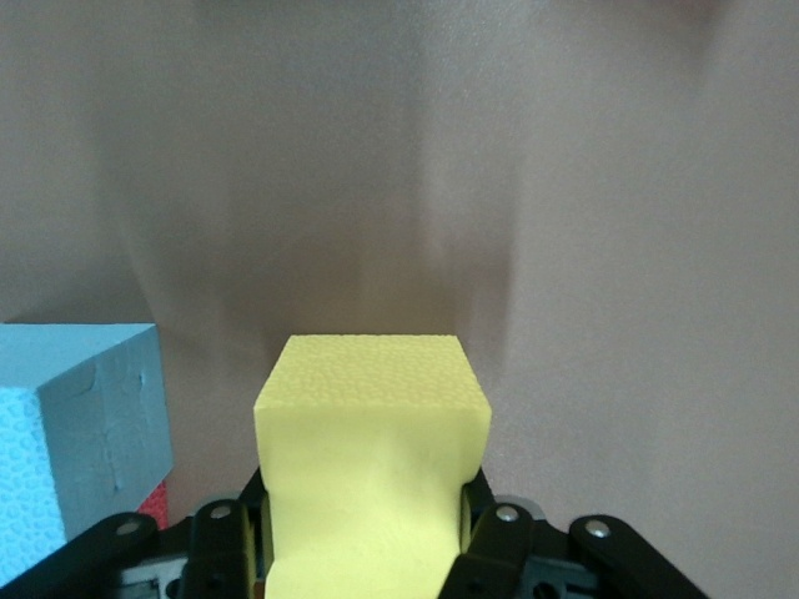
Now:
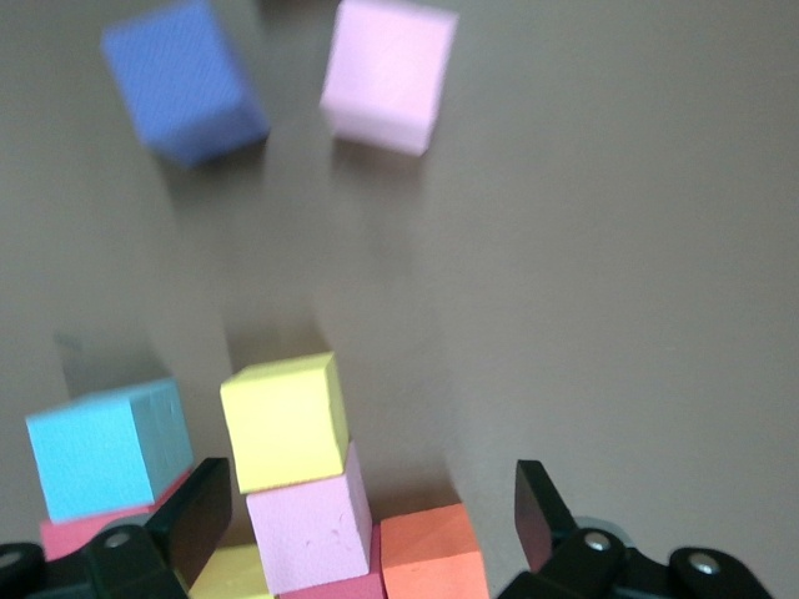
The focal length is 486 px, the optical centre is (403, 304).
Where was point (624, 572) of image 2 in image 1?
on the gripper
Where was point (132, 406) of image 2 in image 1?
[47, 395]
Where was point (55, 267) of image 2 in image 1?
out of view
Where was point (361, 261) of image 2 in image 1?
[546, 176]
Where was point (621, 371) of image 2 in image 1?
out of view
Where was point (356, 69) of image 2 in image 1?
out of view
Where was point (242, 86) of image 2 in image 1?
out of view
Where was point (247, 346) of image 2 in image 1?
[298, 293]
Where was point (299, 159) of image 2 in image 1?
out of view
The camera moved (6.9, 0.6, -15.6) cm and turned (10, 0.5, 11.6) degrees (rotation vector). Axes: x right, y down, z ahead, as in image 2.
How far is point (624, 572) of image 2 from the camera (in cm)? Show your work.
In image 1: it moves with the camera, so can't triangulate
Depth by eye ≈ 9.8 cm
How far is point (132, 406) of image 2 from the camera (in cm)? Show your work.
In image 1: (47, 395)
Lens distortion: small
Without the rotation = (47, 395) rotated by (-10, -0.5, -11.6) degrees = (54, 564)
Parallax in y = 564 − 406 = 158 px
Pixels from centre = 564 − 304 = 260 px
Depth = (focal length × move down − pixels from centre × move ahead) ÷ parallax = (486 × 0.6 − 260 × (-15.6)) ÷ 158 = (291.6 − (-4056)) ÷ 158 = 4347.6 ÷ 158 = 27.5 cm
